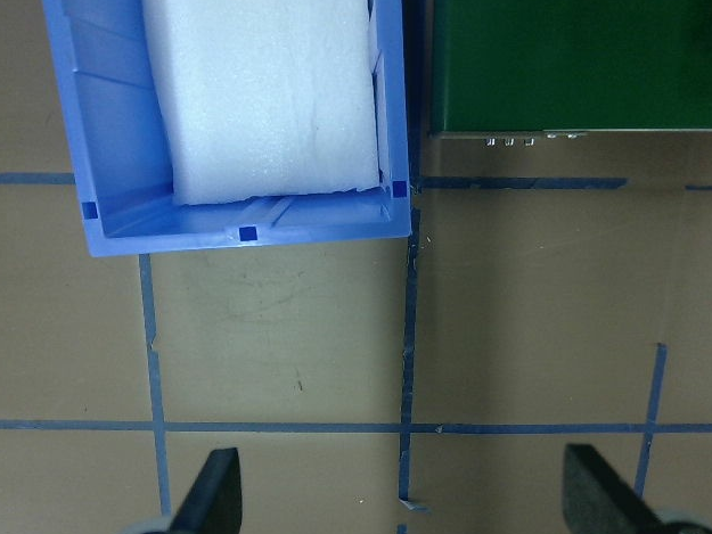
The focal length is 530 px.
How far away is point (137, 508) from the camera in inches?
21.16

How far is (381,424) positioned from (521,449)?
0.467ft

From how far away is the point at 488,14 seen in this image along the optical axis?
360 mm

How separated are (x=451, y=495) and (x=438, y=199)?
0.30m

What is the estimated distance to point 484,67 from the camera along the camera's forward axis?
36.8 cm

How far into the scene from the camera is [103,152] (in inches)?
13.08

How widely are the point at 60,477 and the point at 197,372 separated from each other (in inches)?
7.30

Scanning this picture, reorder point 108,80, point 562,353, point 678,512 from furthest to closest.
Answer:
point 678,512 > point 562,353 > point 108,80

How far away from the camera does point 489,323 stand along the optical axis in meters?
0.49

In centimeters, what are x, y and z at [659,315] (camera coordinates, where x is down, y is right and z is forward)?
(4.6, 28.2, 49.1)

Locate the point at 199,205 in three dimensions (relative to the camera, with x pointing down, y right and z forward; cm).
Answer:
(-5.0, -12.7, 43.0)

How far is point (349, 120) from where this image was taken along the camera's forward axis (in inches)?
16.28

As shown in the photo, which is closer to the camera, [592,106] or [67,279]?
[592,106]

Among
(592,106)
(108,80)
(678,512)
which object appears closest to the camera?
(108,80)

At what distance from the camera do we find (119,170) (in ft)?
1.15

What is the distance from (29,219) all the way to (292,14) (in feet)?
0.95

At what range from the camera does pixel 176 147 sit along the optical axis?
0.42 metres

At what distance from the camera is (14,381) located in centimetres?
50.2

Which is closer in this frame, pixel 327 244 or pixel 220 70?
pixel 220 70

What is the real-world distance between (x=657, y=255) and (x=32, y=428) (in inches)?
24.18

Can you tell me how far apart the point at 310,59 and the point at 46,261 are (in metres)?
0.30

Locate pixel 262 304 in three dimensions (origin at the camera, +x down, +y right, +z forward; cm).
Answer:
(3.5, -8.6, 48.5)

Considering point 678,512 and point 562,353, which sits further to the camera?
point 678,512
